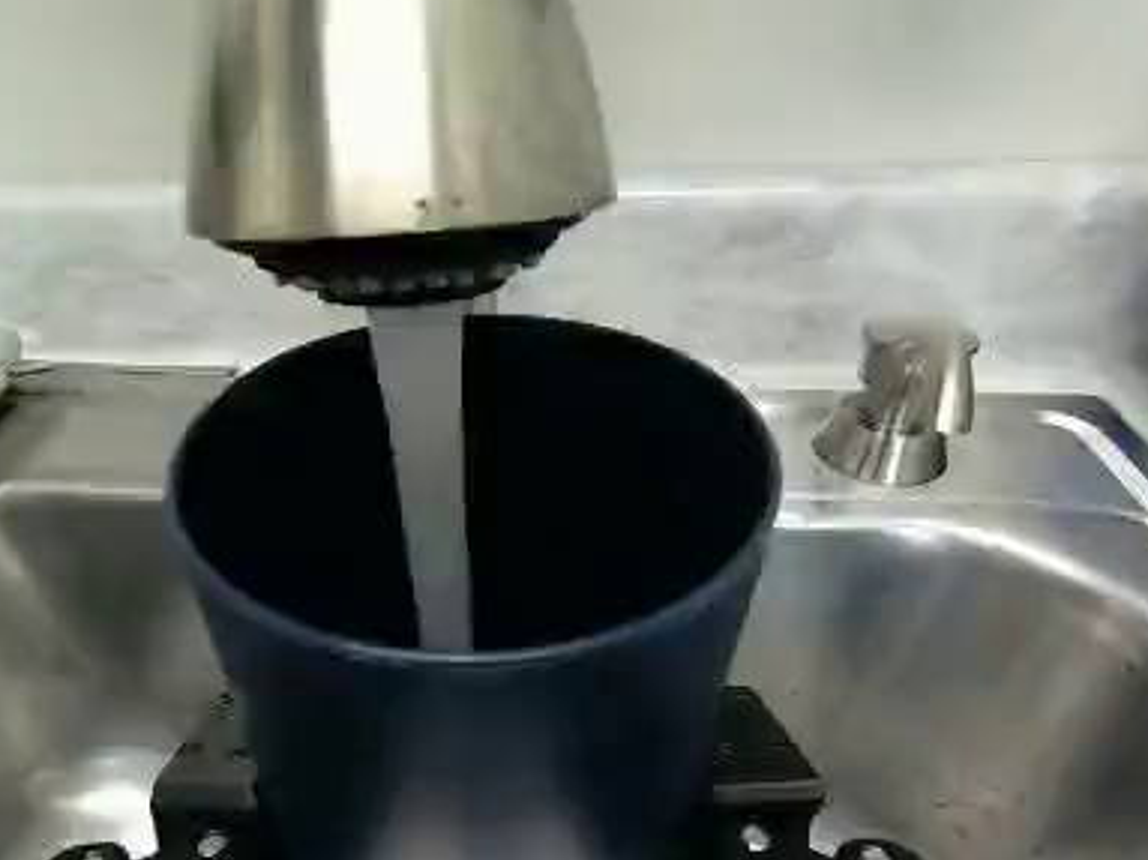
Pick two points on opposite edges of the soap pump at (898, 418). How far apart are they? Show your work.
Actual span ≈ 6.8 cm
Endpoints: (869, 484), (941, 323)
Span in pixels = √((941 − 869)² + (484 − 323)²) = 176 px
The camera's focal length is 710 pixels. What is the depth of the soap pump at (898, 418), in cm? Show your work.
Depth = focal length × actual span / span in pixels = 710 × 6.8 / 176 = 27.4 cm
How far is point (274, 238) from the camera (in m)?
0.076
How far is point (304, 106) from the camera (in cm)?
7.6
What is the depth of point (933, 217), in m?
0.327
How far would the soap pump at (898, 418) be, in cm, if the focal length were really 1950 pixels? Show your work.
Depth = focal length × actual span / span in pixels = 1950 × 6.8 / 176 = 75.3 cm
